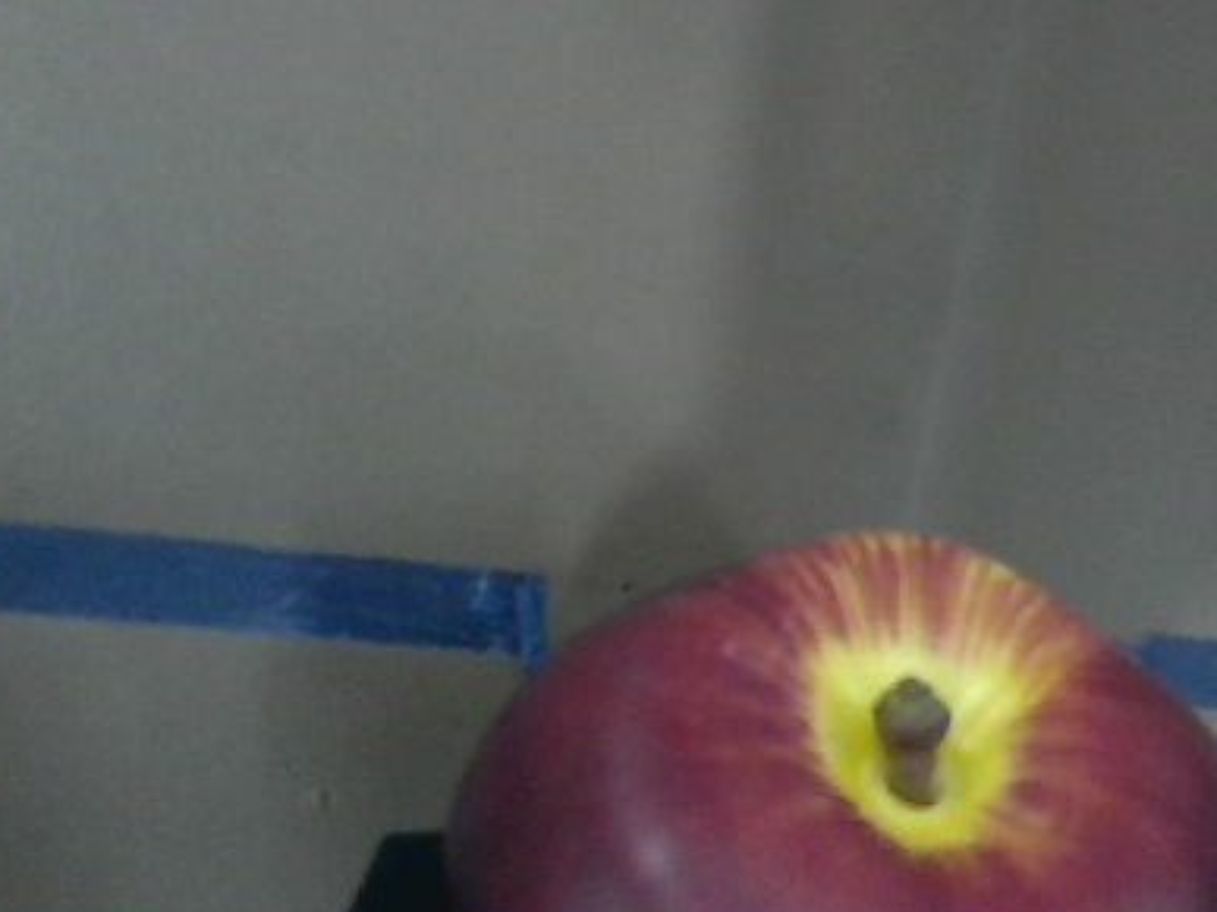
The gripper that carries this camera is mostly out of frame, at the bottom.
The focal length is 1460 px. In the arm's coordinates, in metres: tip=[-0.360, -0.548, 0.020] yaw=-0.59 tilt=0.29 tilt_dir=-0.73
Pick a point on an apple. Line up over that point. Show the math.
Apple: pixel (834, 822)
Where the gripper would land: (767, 783)
Error right in the image ≈ -0.010 m, after correcting for the viewing angle (in raw pixels, the point is right of the landing spot)
Error up in the image ≈ 0.022 m, after correcting for the viewing angle (in raw pixels, the point is below the landing spot)
Image right, in the arm's axes = (cos(yaw), sin(yaw)) = (cos(-0.59), sin(-0.59)) = (0.831, -0.556)
Image up, in the arm's axes = (-sin(yaw), cos(yaw)) = (0.556, 0.831)
Move = error right · image right + error up · image up = -0.010 · (0.831, -0.556) + 0.022 · (0.556, 0.831) = (0.004, 0.024) m
New position = tip + move = (-0.360, -0.548) + (0.004, 0.024) = (-0.356, -0.524) m
Distance to move = √(0.004² + 0.024²) = 0.024 m
Lined up before moving (within 0.02 m)? 0.024 ≥ 0.02, so no
